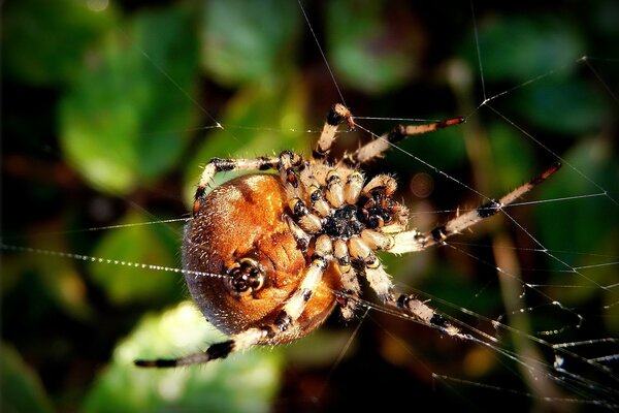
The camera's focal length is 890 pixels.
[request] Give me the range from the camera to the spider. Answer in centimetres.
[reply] 8.0 cm or so.
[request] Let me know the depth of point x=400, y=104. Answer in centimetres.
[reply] The camera is 12.0 cm from point x=400, y=104.
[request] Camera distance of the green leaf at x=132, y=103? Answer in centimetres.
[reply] It's roughly 11.4 cm from the lens.
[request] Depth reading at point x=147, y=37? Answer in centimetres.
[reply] Somewhere near 11.3 cm.
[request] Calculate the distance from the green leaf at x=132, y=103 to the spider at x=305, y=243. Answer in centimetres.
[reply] Approximately 4.4 cm.
